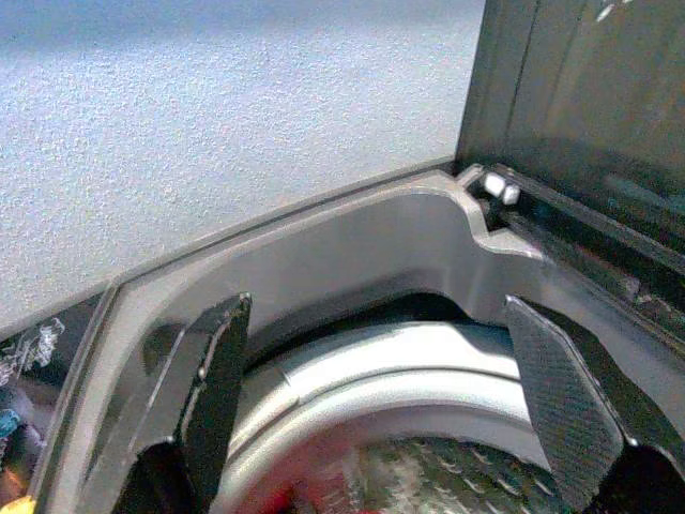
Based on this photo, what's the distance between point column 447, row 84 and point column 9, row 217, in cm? 46.5 centimeters
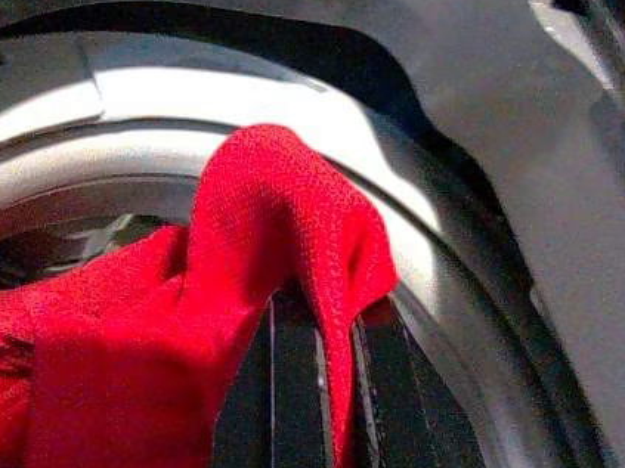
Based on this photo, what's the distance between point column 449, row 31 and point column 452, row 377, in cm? 19.9 centimeters
